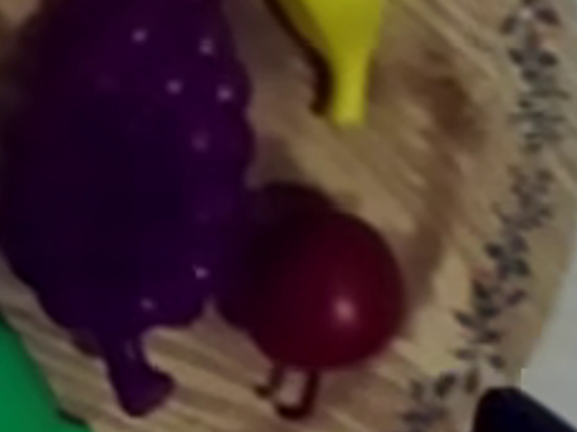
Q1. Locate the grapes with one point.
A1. (128, 135)

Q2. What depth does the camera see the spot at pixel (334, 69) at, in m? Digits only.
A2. 0.300

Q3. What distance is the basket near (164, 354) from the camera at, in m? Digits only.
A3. Not found

